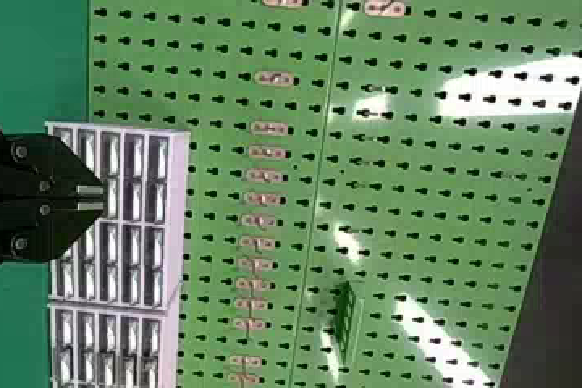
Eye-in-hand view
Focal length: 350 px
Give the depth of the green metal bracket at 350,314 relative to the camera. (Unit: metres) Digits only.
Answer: 0.74
